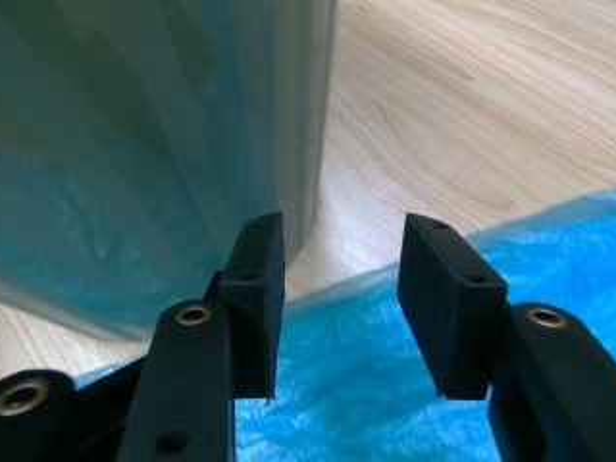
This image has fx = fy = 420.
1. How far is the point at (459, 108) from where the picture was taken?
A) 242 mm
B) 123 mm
A
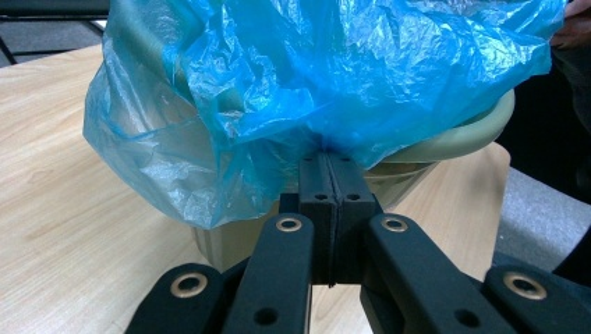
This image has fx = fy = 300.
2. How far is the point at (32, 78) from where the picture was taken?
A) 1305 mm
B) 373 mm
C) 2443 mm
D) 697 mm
B
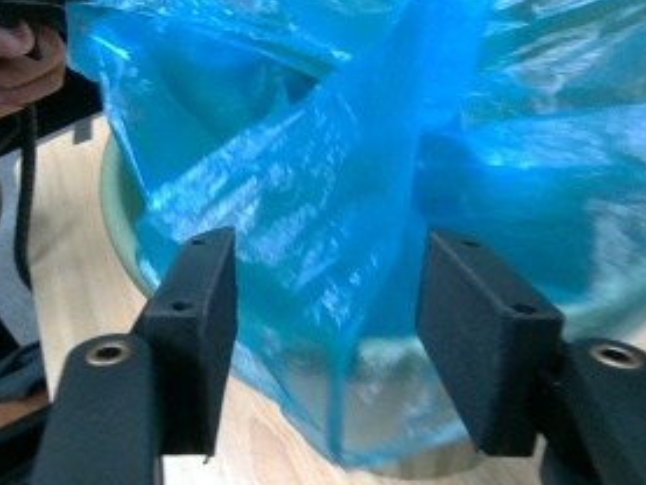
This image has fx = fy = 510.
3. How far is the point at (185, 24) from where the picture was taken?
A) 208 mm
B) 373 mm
A
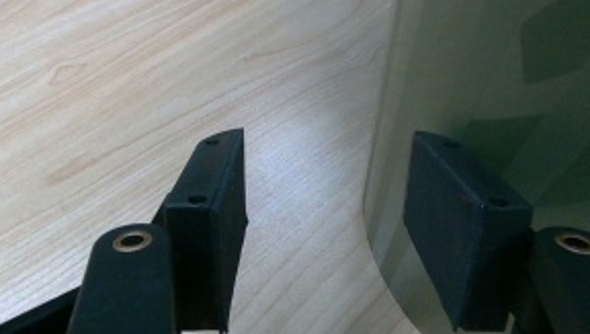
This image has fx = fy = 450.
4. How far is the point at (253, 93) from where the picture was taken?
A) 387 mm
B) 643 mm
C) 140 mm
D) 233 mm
D
